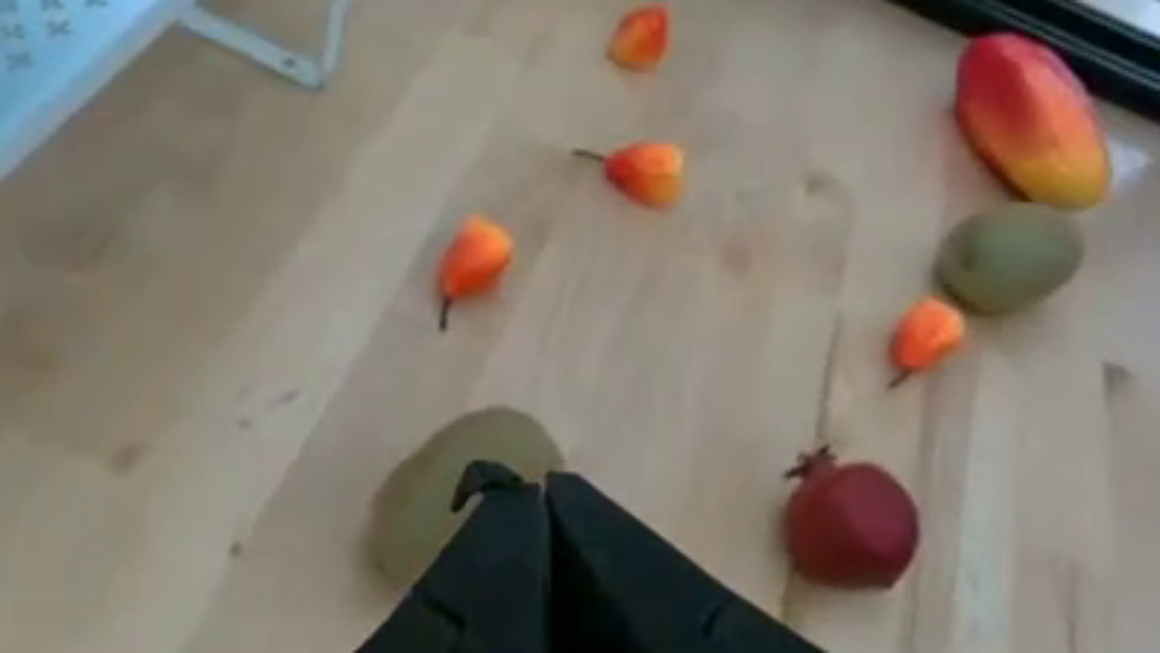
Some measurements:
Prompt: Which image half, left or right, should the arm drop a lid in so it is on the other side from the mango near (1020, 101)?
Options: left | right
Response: left

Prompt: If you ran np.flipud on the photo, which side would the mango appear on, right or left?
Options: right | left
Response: right

